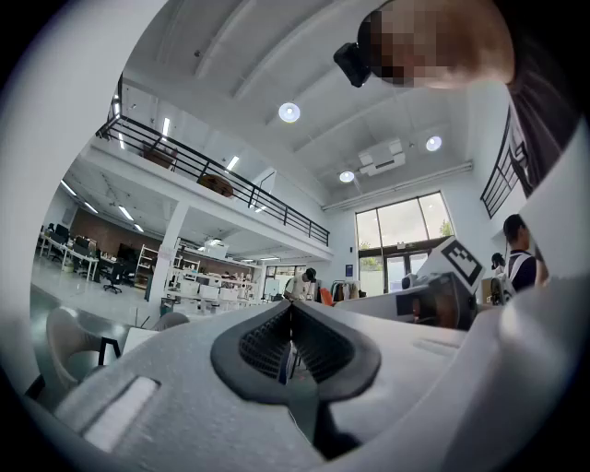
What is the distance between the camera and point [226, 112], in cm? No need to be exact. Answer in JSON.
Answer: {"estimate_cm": 313}
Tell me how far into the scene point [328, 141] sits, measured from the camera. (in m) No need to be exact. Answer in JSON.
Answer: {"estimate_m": 4.37}
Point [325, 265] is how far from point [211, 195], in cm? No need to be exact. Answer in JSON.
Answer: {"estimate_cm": 492}
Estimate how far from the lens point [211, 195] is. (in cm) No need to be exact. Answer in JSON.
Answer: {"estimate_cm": 257}
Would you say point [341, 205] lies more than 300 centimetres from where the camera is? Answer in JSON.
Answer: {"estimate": true}
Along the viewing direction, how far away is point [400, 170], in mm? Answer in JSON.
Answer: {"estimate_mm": 4474}
